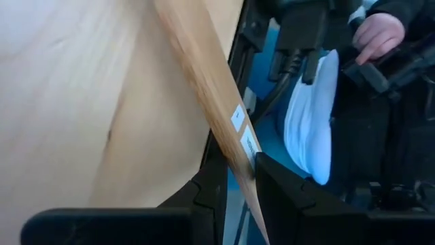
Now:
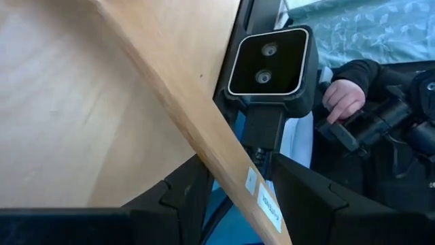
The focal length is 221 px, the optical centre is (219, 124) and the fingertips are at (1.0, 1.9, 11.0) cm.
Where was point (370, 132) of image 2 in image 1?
[405, 71]
